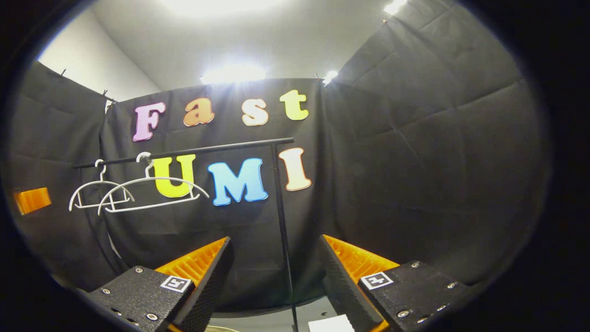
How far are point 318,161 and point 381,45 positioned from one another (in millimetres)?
908

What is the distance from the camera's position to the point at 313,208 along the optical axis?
112.5 centimetres

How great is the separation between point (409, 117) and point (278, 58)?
2627 millimetres

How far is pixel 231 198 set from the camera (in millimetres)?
1050

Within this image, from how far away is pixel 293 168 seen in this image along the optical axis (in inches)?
45.36

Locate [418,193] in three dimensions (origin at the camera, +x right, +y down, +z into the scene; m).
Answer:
(0.475, 0.120, 0.558)

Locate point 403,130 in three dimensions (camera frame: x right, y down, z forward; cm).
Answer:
(45.8, -15.9, 63.5)

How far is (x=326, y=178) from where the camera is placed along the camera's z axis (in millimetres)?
1165

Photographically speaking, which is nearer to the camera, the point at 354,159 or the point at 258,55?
the point at 354,159

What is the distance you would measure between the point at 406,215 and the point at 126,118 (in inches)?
74.98

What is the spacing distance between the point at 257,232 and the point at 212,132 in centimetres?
79.1

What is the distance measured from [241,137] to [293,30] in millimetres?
2040

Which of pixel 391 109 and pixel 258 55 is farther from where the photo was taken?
pixel 258 55

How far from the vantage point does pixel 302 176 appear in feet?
3.778

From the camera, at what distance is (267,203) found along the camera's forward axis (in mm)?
1093

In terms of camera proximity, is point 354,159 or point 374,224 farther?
point 354,159

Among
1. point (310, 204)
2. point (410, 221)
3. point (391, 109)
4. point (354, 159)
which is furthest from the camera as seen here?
point (310, 204)

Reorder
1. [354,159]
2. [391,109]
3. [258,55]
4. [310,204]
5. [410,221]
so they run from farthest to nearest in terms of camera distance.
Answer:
1. [258,55]
2. [310,204]
3. [354,159]
4. [391,109]
5. [410,221]

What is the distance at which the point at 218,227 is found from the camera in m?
0.990

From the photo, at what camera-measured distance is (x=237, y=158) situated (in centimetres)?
110.1

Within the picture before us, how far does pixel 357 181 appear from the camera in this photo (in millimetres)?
936

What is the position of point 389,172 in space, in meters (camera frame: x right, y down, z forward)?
(0.424, 0.036, 0.719)

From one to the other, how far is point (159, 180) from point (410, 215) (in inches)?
55.04
